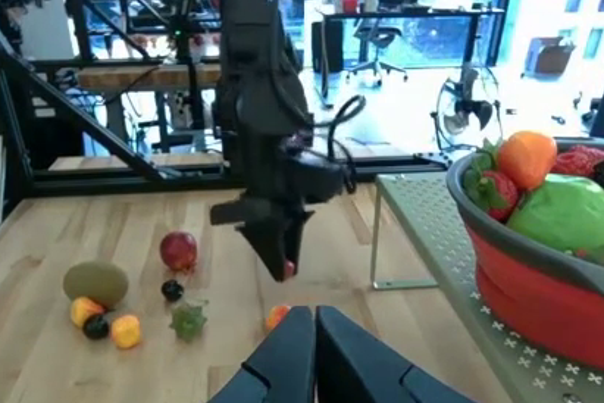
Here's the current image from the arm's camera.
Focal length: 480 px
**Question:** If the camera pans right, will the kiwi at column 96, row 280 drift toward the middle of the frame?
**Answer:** no

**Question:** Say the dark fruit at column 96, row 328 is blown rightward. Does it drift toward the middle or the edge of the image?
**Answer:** the middle

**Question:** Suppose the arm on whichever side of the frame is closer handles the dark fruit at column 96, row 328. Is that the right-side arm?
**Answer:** no

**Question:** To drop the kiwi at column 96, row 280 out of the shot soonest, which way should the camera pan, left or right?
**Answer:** right

